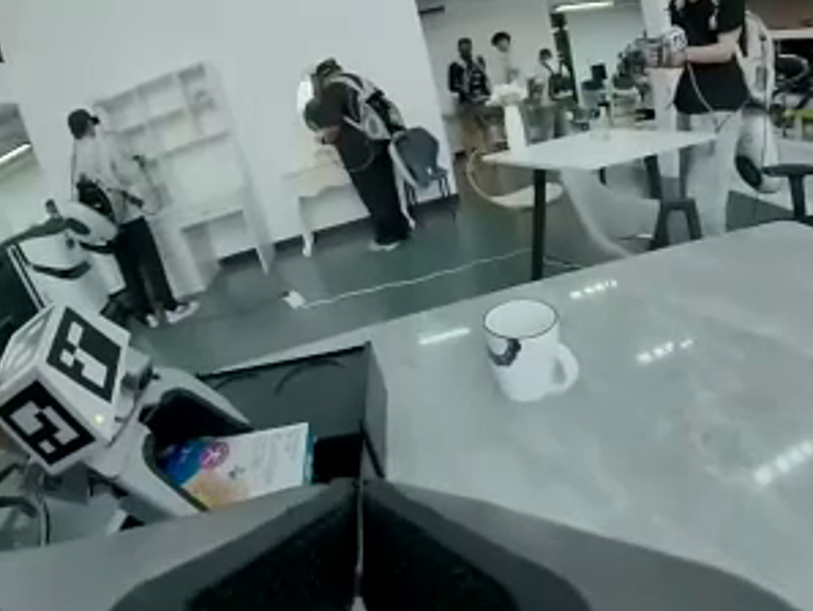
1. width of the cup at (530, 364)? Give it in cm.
6.9 cm
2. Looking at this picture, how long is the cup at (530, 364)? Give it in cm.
10.8 cm
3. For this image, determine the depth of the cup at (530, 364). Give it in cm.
39.7 cm
